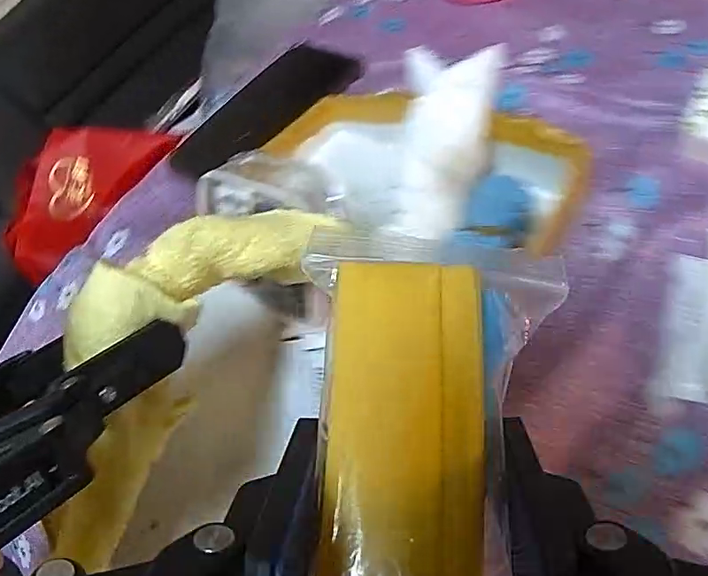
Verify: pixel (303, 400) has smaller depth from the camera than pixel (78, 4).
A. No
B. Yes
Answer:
B.
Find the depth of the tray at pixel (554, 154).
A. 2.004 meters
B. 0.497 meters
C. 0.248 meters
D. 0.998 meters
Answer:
C.
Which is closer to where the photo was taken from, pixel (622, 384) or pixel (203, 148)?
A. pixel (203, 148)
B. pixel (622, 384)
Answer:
B.
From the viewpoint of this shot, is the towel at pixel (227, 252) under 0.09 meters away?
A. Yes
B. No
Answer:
B.
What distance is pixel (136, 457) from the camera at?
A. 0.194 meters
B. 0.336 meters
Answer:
A.
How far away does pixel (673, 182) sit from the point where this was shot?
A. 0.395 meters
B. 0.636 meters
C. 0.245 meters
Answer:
C.
